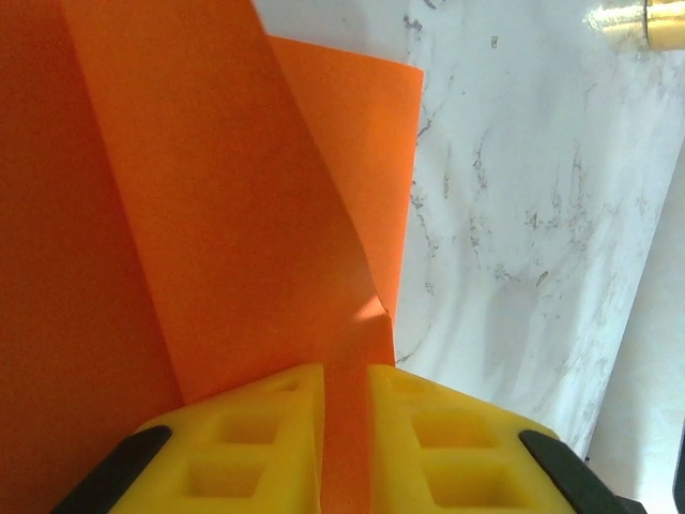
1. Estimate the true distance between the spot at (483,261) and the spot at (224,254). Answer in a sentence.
They're about 0.105m apart.
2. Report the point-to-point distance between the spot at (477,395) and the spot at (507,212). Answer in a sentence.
I'd say 0.081m.
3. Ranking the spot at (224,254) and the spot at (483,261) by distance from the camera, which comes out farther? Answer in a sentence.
The spot at (483,261) is the farther one.
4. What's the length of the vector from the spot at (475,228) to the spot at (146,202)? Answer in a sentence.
I get 0.106m.
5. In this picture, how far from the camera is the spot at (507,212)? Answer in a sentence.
It's 0.154m away.
